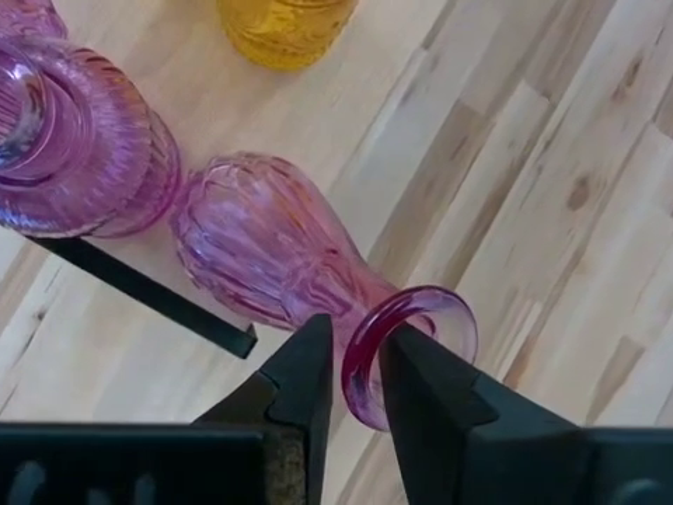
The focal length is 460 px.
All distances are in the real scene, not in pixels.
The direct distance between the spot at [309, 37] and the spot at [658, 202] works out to four hundred thirty millimetres.
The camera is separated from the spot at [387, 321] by ninety-nine millimetres.
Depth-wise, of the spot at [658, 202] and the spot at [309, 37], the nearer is the spot at [309, 37].
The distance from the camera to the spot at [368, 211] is three hundred ninety-seven millimetres.
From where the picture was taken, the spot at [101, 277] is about two hundred millimetres away.
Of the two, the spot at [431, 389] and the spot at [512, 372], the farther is the spot at [512, 372].
